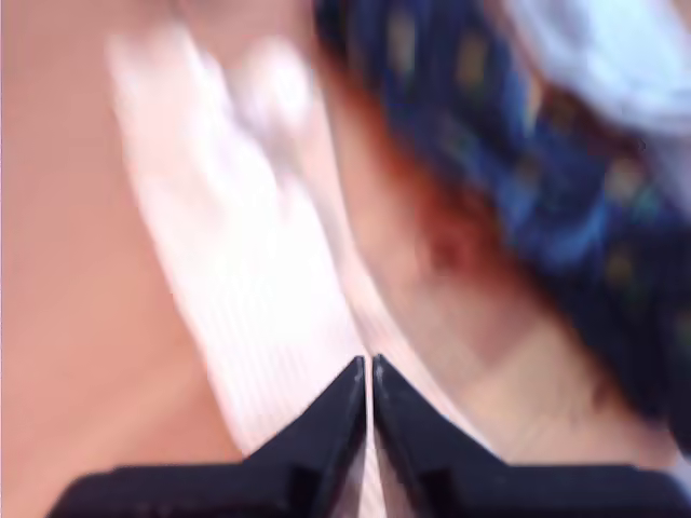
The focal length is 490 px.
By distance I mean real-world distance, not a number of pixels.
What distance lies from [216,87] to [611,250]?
0.197 m

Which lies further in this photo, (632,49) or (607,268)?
(632,49)

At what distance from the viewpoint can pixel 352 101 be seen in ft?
0.806

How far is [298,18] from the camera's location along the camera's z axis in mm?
252

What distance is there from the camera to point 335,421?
9.4cm

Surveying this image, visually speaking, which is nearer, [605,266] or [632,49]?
[605,266]

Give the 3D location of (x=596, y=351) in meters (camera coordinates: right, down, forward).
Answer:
(0.114, 0.040, 0.230)

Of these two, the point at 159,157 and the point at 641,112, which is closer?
the point at 159,157

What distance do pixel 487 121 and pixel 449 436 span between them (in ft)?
0.541

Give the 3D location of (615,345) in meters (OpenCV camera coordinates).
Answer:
(0.119, 0.037, 0.223)

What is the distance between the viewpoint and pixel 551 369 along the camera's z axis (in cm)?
22.7

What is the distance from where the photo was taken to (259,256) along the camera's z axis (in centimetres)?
21.1

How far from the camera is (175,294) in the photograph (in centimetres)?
21.0

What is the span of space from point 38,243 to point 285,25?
15.6cm

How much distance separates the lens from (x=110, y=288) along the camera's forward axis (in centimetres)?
20.7

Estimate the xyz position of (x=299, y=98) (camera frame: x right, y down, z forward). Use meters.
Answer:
(-0.026, -0.081, 0.239)

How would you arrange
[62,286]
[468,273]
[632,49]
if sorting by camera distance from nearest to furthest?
[62,286] < [468,273] < [632,49]

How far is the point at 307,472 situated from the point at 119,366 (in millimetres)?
162

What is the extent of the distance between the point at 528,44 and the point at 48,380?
0.287 meters

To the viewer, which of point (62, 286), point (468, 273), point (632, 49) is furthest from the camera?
point (632, 49)

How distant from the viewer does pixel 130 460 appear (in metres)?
0.193

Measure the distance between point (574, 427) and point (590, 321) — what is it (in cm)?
4.9

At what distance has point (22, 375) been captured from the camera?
0.638 ft
